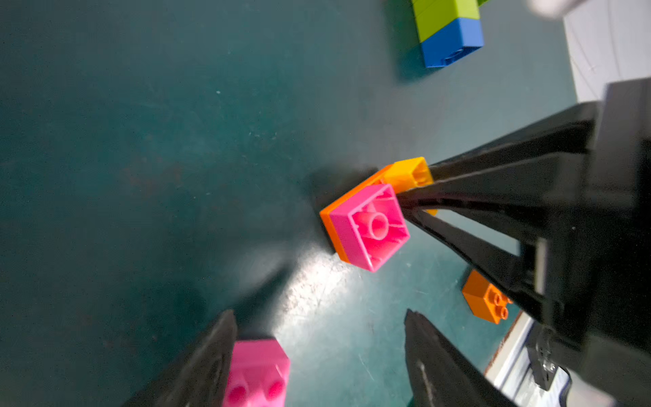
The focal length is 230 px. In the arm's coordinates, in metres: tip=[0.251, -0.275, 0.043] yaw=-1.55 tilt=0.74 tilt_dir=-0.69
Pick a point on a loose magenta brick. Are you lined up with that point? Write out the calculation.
Loose magenta brick: pixel (257, 373)
Where the gripper would land if it went straight down: (294, 302)
Offset right in the image ≈ -0.024 m
Offset up in the image ≈ -0.015 m
Image right, in the arm's axes = (cos(yaw), sin(yaw)) = (cos(-1.55), sin(-1.55)) = (0.021, -1.000)
Image up, in the arm's axes = (-sin(yaw), cos(yaw)) = (1.000, 0.021)
Move = offset right × image right + offset up × image up = -0.024 × (0.021, -1.000) + (-0.015) × (1.000, 0.021) = (-0.016, 0.024) m
Goal = tip + move = (0.251, -0.275) + (-0.016, 0.024) = (0.235, -0.251) m
Length of the move = √((-0.016)² + 0.024²) = 0.029 m
Lined up (within 0.02 m)? 0.029 ≥ 0.02, so no
